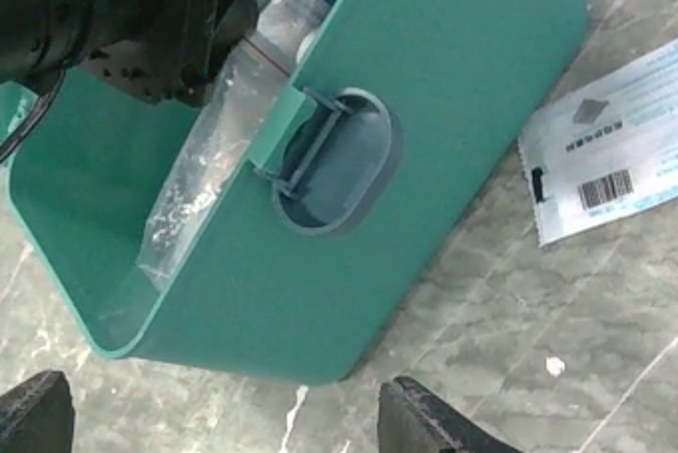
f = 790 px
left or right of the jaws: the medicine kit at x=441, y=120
right

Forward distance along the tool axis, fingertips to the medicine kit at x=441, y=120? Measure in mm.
153

